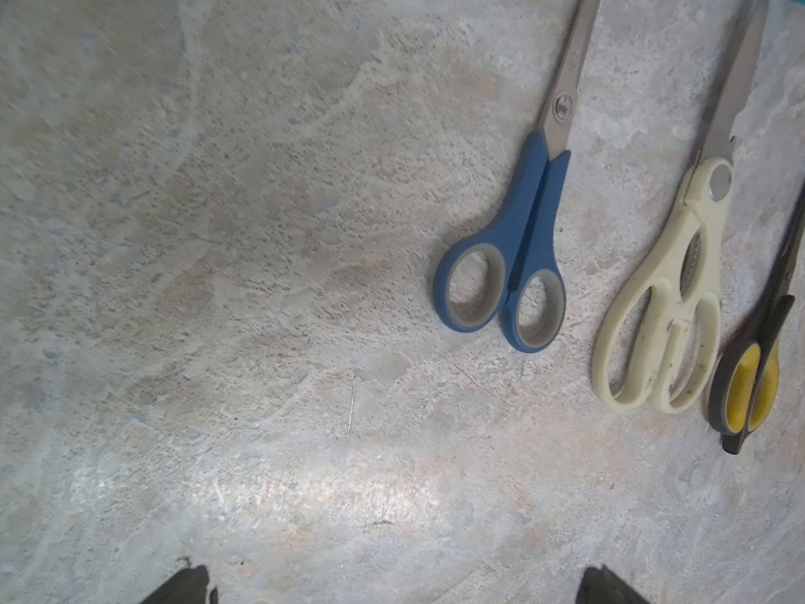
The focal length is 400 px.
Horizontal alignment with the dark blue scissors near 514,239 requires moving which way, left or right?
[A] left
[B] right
B
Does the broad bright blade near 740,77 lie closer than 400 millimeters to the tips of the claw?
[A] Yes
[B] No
A
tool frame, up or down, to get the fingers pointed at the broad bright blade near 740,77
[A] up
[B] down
A
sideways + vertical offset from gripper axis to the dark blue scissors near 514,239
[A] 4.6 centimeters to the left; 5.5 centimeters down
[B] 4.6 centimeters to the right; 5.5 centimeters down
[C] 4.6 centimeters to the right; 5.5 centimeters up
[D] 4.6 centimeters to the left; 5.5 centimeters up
C
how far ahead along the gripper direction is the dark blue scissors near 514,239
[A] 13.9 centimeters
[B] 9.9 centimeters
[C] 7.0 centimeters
B
